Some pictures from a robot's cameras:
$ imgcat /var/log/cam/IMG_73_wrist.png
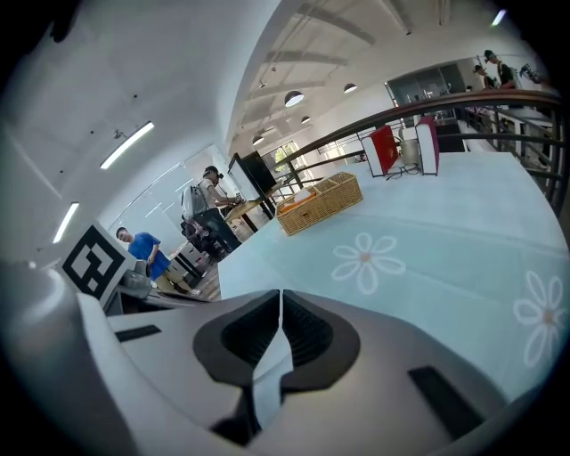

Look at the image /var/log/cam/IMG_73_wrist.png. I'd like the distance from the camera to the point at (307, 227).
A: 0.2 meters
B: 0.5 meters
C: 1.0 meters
B
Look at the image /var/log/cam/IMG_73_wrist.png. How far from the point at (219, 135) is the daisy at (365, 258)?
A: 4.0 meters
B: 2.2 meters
A
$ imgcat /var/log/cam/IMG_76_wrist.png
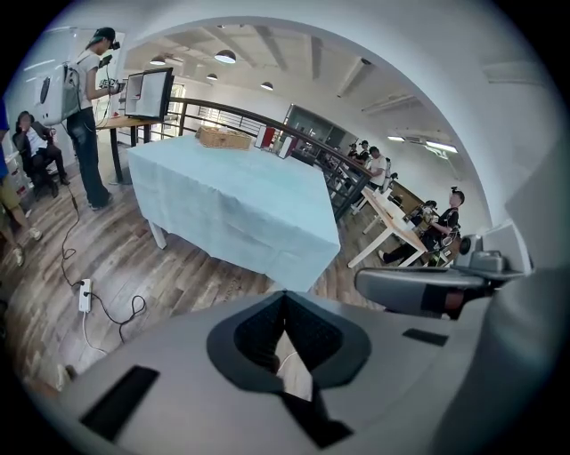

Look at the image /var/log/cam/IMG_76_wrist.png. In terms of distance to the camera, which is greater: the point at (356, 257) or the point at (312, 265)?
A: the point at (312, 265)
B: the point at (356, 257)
B
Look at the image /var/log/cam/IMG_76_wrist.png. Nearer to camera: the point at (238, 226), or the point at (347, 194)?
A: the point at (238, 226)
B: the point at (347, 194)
A
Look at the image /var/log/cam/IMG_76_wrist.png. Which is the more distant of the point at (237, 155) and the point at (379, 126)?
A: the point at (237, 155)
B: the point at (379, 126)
B
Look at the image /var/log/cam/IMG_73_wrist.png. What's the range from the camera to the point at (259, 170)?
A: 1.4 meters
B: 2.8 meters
A
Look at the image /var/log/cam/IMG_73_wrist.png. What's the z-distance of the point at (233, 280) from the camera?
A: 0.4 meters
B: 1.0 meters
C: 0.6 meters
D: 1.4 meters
A
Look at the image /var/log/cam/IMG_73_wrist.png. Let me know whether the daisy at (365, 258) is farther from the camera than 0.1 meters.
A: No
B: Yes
B
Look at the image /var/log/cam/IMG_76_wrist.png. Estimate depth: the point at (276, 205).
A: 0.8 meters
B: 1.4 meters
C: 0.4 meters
C
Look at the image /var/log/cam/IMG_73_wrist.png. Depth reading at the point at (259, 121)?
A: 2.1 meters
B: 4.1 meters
B
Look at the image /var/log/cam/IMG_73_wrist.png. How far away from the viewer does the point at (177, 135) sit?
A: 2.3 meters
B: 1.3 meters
A
